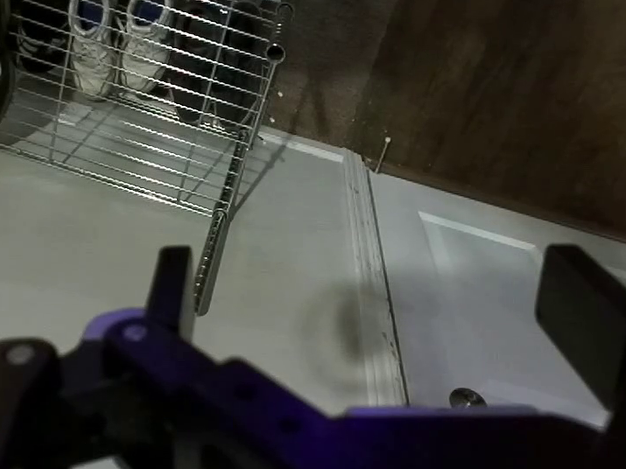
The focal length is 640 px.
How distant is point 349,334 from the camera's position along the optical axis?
3.410 ft

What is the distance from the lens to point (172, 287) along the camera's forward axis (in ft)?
0.442

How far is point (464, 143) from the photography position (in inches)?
67.73

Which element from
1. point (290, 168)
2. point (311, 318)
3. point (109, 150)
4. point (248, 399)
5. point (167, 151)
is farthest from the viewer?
point (290, 168)

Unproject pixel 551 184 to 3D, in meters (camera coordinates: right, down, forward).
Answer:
(0.624, -0.135, 1.769)

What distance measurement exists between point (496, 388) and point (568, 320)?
94.5 cm

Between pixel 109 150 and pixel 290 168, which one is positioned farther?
pixel 290 168

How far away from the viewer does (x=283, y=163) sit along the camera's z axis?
156.0cm

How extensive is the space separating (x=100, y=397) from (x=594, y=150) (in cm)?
179.8

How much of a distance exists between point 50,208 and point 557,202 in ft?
4.312

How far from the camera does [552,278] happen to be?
0.163m

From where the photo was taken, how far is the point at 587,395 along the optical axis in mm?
1109

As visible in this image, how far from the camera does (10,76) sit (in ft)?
3.423

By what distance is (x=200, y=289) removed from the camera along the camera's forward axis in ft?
3.293

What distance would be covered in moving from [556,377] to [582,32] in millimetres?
882

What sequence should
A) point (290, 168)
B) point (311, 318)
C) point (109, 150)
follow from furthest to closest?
point (290, 168) > point (109, 150) > point (311, 318)

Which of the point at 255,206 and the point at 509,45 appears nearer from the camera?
the point at 255,206

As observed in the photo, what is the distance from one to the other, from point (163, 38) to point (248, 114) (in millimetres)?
257

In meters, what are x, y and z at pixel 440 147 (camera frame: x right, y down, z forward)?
(0.332, -0.230, 1.725)

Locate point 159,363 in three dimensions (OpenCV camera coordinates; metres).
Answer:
(-0.026, 0.022, 0.106)

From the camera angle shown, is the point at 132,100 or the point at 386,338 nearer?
the point at 386,338

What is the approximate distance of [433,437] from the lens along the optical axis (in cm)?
9.5

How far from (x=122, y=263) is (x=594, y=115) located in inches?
49.55
